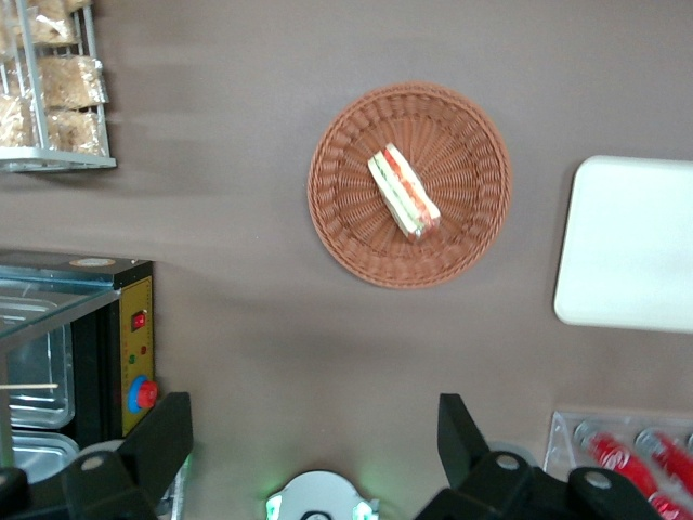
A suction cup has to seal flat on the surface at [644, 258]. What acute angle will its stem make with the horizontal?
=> approximately 90 deg
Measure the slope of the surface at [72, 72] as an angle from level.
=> approximately 9 deg
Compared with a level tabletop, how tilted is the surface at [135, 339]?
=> approximately 89 deg
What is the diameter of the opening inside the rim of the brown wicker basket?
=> approximately 10.9 in
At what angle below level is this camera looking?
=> approximately 80 deg
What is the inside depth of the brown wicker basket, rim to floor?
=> approximately 1.6 in
